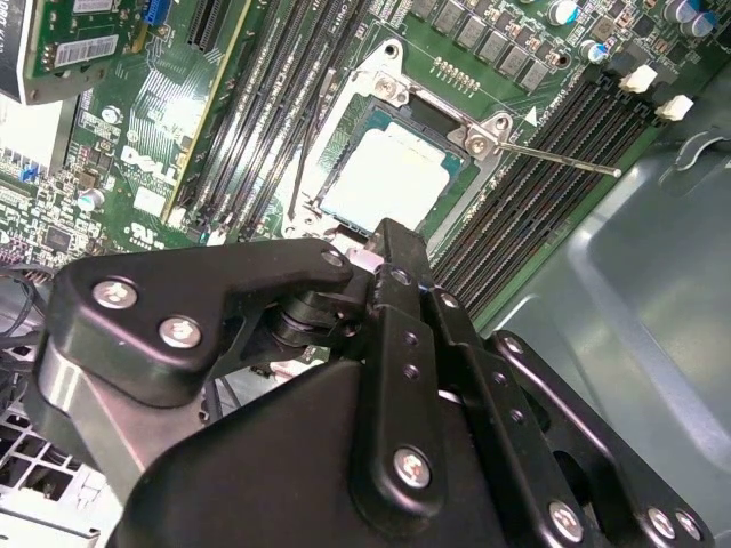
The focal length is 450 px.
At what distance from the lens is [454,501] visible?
0.233 feet

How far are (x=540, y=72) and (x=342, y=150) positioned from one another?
0.087 metres

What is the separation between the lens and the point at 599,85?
0.571 ft

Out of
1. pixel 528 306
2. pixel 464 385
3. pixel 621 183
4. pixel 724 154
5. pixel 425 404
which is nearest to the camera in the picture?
pixel 425 404

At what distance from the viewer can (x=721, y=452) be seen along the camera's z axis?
125mm

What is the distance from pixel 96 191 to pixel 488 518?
8.81 inches

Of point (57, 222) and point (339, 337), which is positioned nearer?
point (339, 337)

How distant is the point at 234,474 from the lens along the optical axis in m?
0.058

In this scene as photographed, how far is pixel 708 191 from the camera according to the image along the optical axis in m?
0.169

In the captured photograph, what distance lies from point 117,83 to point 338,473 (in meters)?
0.196

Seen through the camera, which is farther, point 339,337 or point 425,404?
point 339,337

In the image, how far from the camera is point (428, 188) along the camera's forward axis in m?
0.205

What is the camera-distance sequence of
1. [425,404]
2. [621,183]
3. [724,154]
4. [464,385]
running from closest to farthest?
[425,404], [464,385], [724,154], [621,183]

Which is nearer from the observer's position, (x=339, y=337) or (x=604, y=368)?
(x=339, y=337)

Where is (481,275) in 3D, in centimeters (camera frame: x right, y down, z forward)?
(6.1, 0.3, 23.4)

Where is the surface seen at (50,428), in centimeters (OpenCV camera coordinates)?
(-5.4, 2.7, 7.7)

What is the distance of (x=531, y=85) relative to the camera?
0.182 meters

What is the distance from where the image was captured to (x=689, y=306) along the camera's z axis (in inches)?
6.07

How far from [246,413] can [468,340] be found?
0.219ft

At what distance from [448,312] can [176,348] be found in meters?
0.079

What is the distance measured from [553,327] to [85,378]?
0.192m

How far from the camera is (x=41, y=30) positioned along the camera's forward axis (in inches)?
4.71

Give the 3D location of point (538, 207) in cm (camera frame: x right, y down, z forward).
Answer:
(8.2, -3.0, 21.2)
